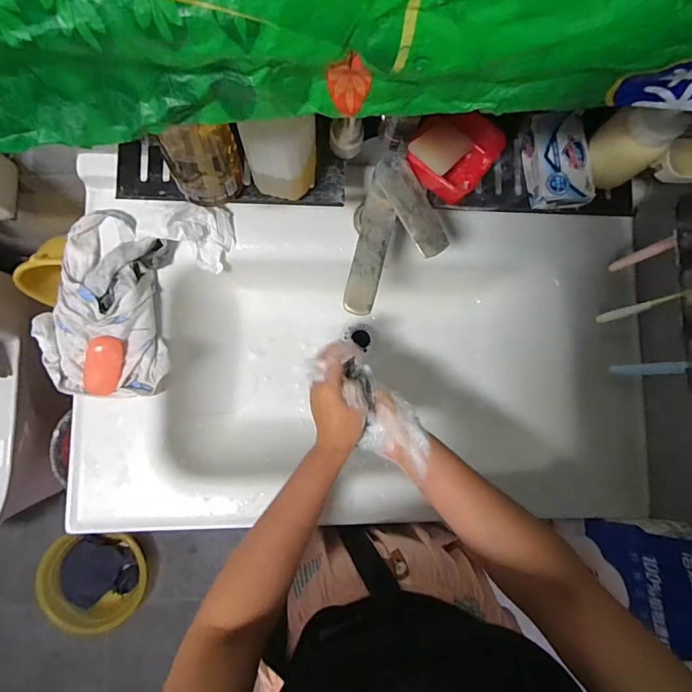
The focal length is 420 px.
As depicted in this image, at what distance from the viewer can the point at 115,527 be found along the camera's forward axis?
55.2cm

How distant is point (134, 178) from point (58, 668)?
1457 millimetres

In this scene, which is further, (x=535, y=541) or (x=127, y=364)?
(x=127, y=364)

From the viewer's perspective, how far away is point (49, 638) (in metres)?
1.207

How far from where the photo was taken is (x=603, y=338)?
0.644 metres

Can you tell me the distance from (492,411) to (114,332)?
59.2 centimetres

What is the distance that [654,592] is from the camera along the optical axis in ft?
1.707

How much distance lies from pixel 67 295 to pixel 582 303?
0.729m

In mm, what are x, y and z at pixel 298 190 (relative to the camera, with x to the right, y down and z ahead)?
(-50, -164, 445)

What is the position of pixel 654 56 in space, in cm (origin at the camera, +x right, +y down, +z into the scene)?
(15.3, -14.3, 20.9)

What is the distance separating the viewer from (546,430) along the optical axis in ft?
2.225

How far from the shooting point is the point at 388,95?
0.781ft

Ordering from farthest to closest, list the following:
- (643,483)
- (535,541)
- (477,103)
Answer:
(643,483)
(535,541)
(477,103)

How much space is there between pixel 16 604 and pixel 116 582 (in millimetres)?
288

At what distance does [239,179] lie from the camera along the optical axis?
0.445 meters

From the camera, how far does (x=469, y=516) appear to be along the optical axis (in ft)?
1.466

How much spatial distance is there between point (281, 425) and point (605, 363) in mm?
517

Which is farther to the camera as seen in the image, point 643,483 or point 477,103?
point 643,483

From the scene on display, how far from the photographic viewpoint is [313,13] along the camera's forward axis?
17.9 centimetres

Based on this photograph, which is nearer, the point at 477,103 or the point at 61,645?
the point at 477,103

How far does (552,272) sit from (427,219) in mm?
310

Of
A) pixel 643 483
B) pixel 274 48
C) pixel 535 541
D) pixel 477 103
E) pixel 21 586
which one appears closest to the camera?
pixel 274 48

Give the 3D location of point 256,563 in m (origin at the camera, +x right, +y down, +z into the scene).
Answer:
(-0.085, 0.208, 0.402)
